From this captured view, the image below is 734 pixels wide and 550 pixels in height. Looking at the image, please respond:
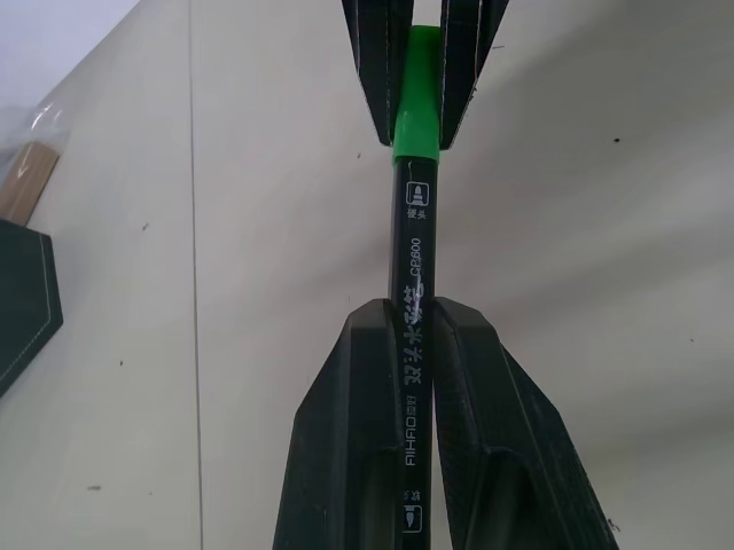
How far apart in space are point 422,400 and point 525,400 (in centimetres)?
2.5

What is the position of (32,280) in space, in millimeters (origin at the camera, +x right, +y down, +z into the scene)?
(-305, 6, 403)

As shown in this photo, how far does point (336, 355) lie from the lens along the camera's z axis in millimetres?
76

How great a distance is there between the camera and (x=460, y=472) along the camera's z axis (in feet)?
0.223

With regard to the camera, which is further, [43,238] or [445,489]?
[43,238]

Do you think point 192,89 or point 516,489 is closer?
point 516,489

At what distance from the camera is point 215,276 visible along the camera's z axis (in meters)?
0.287

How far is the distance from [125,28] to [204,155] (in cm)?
35.6

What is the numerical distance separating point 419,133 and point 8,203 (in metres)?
0.612

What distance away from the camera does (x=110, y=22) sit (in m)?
0.586

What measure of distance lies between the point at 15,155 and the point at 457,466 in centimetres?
66.0

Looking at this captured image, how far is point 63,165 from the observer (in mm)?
530

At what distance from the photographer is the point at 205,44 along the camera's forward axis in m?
0.414

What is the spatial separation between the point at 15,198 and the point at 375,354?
630mm

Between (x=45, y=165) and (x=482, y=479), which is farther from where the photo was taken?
(x=45, y=165)

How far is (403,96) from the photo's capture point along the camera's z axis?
103 millimetres

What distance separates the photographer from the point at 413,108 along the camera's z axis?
0.102 m

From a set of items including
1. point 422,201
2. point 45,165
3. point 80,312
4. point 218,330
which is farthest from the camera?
point 45,165

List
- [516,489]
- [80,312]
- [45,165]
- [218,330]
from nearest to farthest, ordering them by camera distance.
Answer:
[516,489]
[218,330]
[80,312]
[45,165]

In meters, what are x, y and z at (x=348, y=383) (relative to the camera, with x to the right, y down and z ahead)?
(-0.003, 0.016, 0.068)

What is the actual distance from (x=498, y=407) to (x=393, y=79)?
0.075 meters

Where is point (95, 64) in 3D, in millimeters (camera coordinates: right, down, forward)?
(-356, -273, 581)

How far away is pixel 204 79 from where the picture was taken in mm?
390
